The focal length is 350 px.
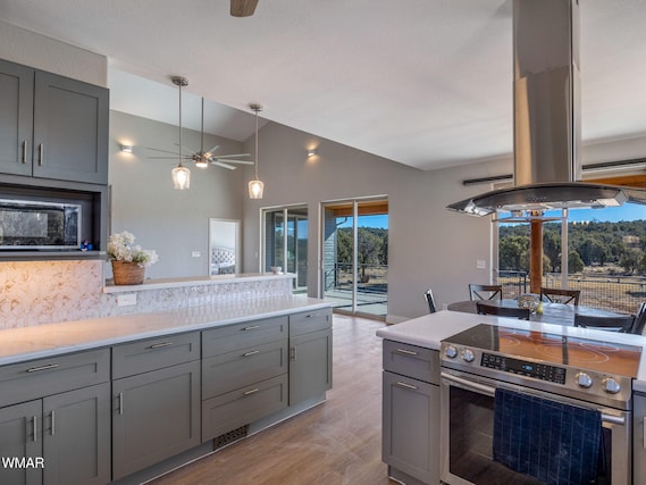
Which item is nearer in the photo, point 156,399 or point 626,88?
point 156,399

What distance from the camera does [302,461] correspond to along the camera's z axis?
2.31m

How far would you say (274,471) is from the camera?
7.23 feet

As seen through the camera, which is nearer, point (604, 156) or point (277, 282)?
point (277, 282)

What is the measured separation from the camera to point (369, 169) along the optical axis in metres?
6.47

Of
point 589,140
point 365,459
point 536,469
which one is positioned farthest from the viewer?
point 589,140

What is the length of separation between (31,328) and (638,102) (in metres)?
5.00

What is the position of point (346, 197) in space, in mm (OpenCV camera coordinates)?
(453, -879, 6789)

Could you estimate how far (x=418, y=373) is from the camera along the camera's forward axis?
6.55ft

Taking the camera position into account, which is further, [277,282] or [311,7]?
[277,282]

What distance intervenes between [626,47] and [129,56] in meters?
3.27

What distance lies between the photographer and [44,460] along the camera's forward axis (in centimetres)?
168

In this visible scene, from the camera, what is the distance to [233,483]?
2.09 m

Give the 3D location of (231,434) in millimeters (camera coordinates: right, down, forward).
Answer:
(-669, 1390, 2523)

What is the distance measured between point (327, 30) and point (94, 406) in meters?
2.48

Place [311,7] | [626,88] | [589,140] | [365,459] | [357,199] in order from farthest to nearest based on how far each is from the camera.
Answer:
[357,199] > [589,140] > [626,88] > [365,459] > [311,7]

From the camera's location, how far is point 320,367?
119 inches

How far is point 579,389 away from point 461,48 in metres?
2.03

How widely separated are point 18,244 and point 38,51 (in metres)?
1.22

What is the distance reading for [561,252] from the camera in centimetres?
471

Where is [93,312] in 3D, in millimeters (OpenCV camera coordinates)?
(-1609, 493, 2418)

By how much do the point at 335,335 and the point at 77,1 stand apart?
4837 millimetres

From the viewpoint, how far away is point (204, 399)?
2.27 m
